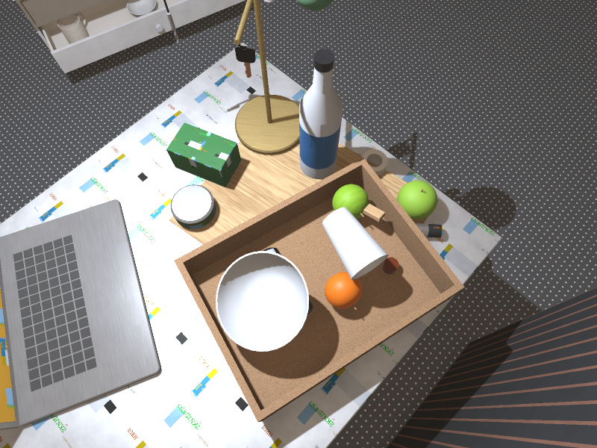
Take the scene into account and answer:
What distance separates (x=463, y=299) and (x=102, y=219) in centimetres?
110.4

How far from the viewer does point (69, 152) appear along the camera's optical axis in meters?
1.658

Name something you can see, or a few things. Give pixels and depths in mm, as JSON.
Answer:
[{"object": "bottle", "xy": [320, 120], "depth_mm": 734}, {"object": "key", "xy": [245, 57], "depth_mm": 611}, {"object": "laptop", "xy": [70, 315], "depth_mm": 790}, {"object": "can", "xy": [193, 206], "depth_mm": 849}]

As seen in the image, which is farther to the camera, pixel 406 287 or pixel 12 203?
pixel 12 203

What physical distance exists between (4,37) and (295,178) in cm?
175.4

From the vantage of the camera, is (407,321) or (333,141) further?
(333,141)

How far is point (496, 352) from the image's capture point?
3.329ft

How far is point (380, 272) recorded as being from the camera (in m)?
0.826

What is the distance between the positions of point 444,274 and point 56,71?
1796 millimetres

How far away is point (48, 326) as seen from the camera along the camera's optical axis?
0.783m

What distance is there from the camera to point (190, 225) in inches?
33.27

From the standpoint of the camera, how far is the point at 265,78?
82.3 cm

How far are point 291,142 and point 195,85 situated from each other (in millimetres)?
281

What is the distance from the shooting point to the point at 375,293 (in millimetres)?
810

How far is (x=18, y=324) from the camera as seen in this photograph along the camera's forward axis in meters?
0.786

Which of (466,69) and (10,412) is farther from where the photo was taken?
(466,69)

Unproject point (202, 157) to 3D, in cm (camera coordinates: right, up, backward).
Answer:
(-18.7, 13.0, -85.4)

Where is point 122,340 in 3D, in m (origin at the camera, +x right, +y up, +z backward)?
(-0.310, -0.205, -0.773)
